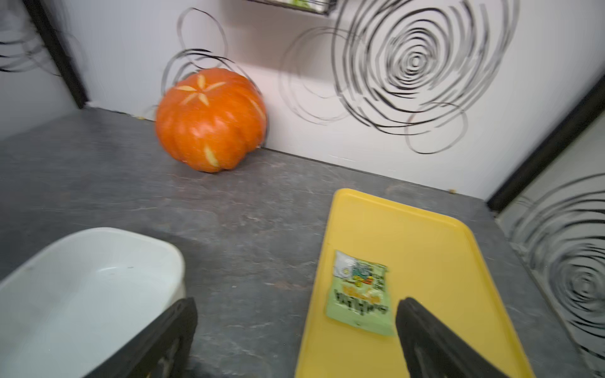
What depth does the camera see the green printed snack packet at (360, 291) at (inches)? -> That's 12.1 inches.
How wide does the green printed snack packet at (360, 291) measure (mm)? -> My estimate is 85 millimetres.
